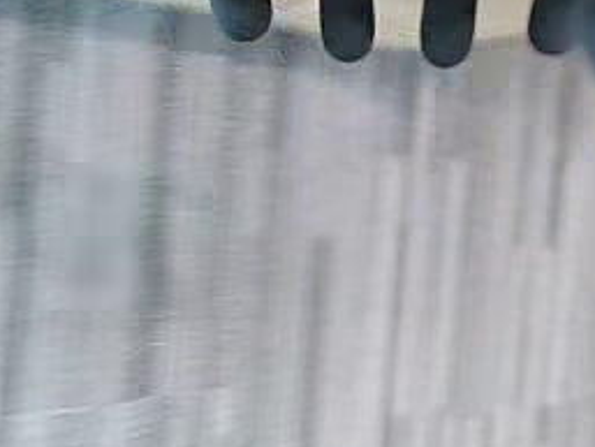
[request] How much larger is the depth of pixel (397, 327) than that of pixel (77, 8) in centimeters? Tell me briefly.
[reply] Depth-wise, pixel (397, 327) exceeds pixel (77, 8) by 21.5 centimeters.
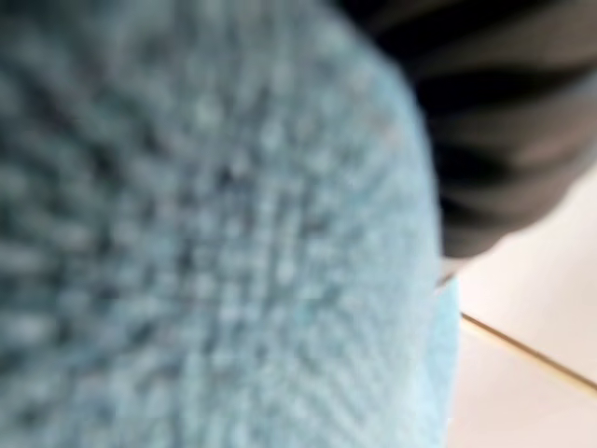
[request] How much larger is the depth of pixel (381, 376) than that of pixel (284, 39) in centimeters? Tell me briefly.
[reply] Depth-wise, pixel (381, 376) exceeds pixel (284, 39) by 3.8 centimeters.
